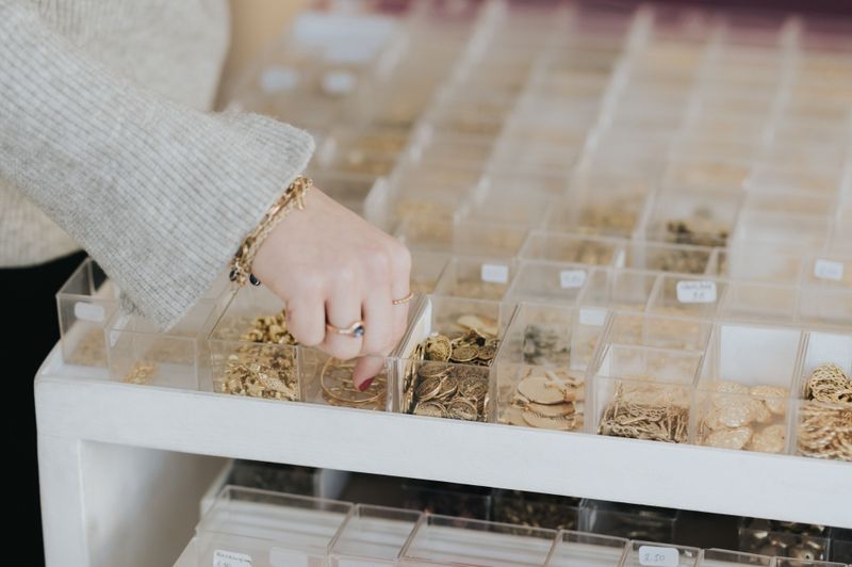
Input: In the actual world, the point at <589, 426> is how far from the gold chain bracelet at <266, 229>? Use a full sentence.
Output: The point at <589, 426> and the gold chain bracelet at <266, 229> sit about 212 mm from each other.
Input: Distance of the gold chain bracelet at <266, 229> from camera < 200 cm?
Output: Yep
